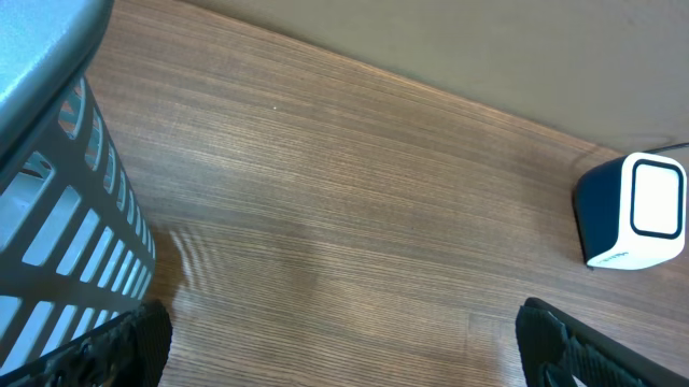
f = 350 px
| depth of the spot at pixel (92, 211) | 14.9 cm |
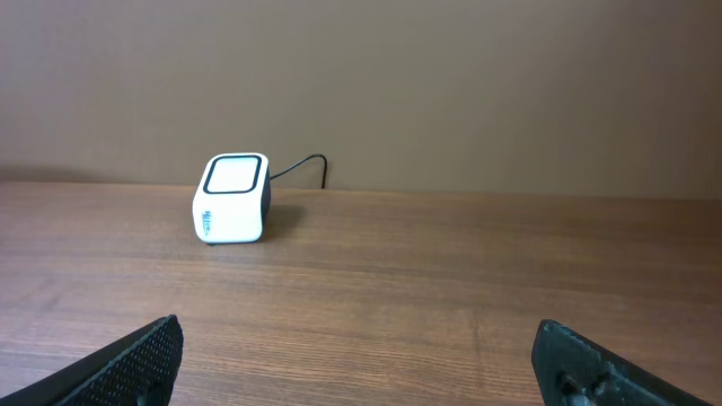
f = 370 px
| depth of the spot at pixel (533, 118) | 55.5 cm |
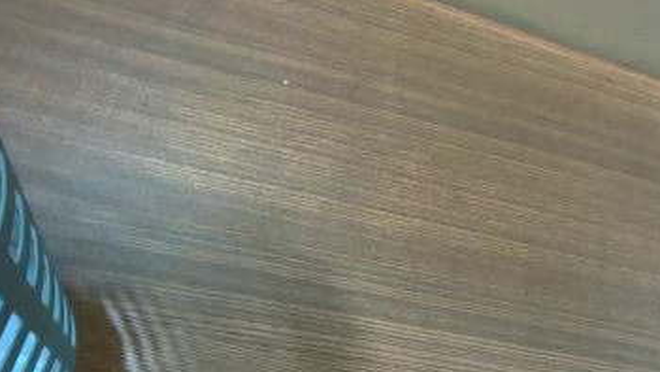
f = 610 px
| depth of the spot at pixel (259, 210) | 37.0 cm |
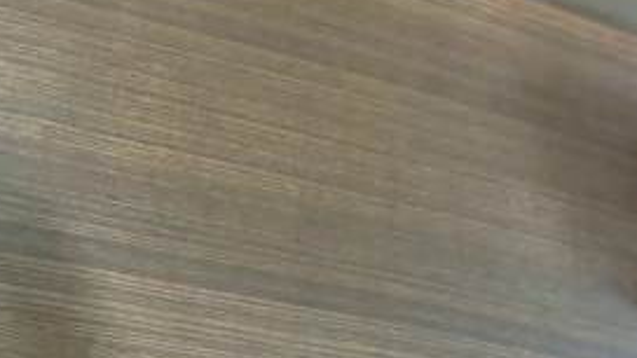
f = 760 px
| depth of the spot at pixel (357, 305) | 39.0 cm |
